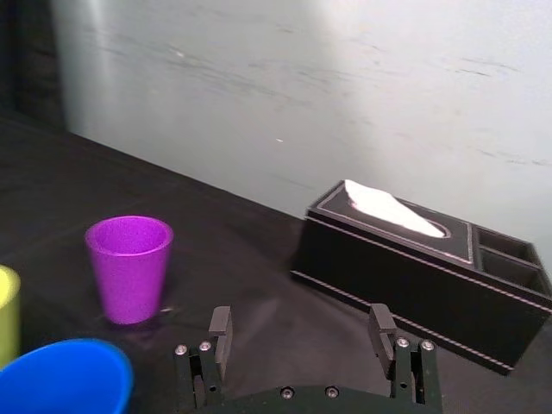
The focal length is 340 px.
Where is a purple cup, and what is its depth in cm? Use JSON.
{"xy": [130, 266], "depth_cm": 26.4}
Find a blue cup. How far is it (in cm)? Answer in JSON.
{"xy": [65, 380], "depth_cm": 18.7}
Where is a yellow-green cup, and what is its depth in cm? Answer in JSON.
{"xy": [8, 316], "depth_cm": 20.8}
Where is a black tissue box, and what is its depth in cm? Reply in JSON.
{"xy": [414, 266], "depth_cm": 33.0}
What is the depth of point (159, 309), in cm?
32.4
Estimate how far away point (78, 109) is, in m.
1.102
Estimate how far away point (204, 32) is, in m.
0.809
